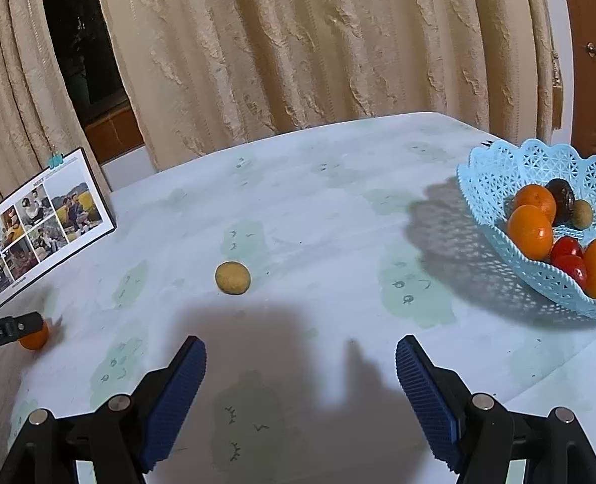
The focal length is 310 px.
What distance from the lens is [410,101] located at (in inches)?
29.19

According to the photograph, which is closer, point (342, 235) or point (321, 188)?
point (342, 235)

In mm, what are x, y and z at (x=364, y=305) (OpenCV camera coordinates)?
(42, 40, 191)

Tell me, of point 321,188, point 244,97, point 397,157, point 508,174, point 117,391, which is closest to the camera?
point 117,391

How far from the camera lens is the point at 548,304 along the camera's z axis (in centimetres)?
14.7

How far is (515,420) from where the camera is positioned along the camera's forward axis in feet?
0.19

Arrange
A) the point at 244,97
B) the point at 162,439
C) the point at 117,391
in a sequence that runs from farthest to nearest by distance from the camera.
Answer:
the point at 244,97, the point at 117,391, the point at 162,439

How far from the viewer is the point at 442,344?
0.496ft

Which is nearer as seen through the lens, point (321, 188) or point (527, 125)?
point (321, 188)

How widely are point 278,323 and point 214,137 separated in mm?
590

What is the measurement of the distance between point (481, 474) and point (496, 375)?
109 millimetres

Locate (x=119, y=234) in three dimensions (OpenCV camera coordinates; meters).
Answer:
(-0.254, -0.013, 0.386)

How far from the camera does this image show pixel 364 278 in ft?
0.69

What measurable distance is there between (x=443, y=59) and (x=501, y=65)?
0.20 meters

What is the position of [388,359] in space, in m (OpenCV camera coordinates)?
(0.049, 0.063, 0.154)

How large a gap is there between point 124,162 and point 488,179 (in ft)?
2.69

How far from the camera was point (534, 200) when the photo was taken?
0.605ft

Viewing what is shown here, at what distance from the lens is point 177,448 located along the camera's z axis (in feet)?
0.43

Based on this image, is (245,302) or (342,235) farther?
(342,235)

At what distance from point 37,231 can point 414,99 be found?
89.2 centimetres

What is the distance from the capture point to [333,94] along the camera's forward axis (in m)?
0.69

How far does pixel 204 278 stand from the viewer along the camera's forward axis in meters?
0.25

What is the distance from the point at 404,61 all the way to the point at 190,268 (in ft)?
2.46
